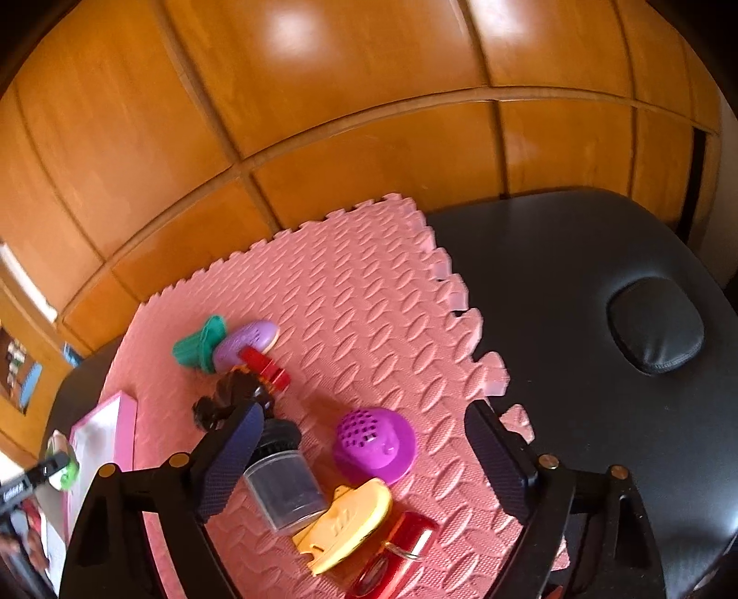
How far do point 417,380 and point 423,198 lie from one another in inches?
12.93

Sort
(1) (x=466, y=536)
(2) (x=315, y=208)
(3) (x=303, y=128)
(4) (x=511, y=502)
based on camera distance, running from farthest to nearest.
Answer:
1. (2) (x=315, y=208)
2. (3) (x=303, y=128)
3. (1) (x=466, y=536)
4. (4) (x=511, y=502)

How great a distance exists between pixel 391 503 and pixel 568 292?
238mm

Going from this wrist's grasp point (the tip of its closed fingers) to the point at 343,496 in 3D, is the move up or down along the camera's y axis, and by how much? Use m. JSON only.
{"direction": "down", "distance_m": 0.062}

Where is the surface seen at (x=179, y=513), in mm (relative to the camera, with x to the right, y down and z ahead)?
(-45, 47, 46)

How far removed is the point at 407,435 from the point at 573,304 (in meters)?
0.19

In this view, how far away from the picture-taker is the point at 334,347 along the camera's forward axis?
9.83 inches

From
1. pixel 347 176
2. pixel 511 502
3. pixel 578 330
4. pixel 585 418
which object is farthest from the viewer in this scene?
pixel 347 176

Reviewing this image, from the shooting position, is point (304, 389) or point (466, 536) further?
point (304, 389)

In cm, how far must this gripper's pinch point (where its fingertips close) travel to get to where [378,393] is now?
8.1

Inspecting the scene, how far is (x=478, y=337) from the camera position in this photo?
21.3 cm

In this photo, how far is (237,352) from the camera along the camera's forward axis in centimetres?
24.6

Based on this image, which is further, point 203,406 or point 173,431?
point 173,431

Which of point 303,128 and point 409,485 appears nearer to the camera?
point 409,485

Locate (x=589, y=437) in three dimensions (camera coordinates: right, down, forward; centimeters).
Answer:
(16.5, 8.5, 14.5)

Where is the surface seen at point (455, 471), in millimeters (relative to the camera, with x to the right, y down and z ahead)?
(58, 94, 153)

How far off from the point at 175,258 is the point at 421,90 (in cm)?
50.0

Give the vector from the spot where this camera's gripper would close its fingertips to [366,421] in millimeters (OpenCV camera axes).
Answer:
(0, 19, 23)

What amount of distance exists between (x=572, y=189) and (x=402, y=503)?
1.895 feet

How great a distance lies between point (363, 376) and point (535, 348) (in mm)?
139

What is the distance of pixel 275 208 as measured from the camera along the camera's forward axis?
1.340 ft

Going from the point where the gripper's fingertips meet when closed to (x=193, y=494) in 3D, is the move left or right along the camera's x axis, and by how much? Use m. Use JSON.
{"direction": "left", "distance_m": 0.047}

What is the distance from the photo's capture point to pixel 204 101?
0.849ft

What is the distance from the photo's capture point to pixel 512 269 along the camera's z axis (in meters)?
0.25

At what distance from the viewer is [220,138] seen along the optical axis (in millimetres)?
308

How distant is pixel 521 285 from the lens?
0.775 feet

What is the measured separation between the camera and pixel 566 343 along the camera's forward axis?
19.0 centimetres
